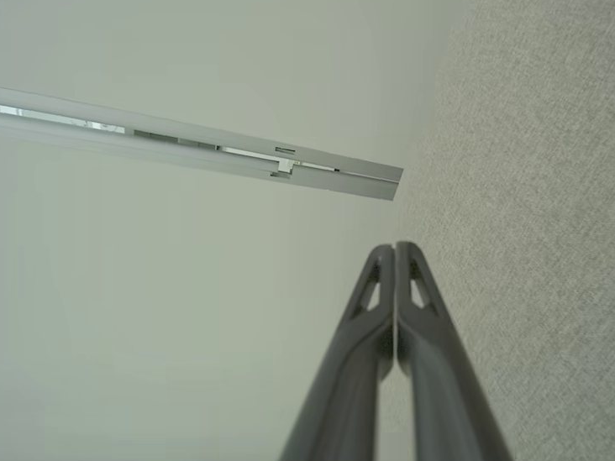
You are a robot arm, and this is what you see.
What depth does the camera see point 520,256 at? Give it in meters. Around 0.196 m.
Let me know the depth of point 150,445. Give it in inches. That's 47.8 in.
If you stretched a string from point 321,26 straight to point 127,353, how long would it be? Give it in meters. Straight line: 0.836 m.
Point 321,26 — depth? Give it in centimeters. It's about 66.3 cm away.
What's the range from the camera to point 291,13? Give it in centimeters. About 65.5 cm from the camera.
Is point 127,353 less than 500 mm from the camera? No.
